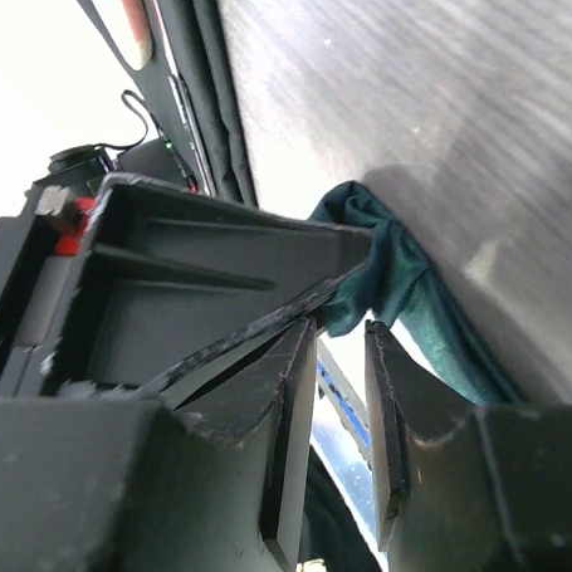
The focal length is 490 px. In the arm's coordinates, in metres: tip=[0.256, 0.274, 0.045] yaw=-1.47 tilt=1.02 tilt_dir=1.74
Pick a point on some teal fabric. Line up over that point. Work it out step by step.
Teal fabric: at (399, 283)
Going straight down, the gripper lands at: (403, 293)
Offset right in the image ≈ -0.002 m
Offset up in the image ≈ 0.002 m
Image right, in the arm's axes = (cos(yaw), sin(yaw)) = (cos(-1.47), sin(-1.47)) = (0.101, -0.995)
Image up, in the arm's axes = (-sin(yaw), cos(yaw)) = (0.995, 0.101)
Move = offset right × image right + offset up × image up = -0.002 × (0.101, -0.995) + 0.002 × (0.995, 0.101) = (0.002, 0.002) m
New position = tip + move = (0.256, 0.274) + (0.002, 0.002) = (0.258, 0.276) m
Length of the move = √(0.002² + 0.002²) = 0.003 m
Lined up before the move (within 0.02 m)? 0.003 < 0.02, so yes
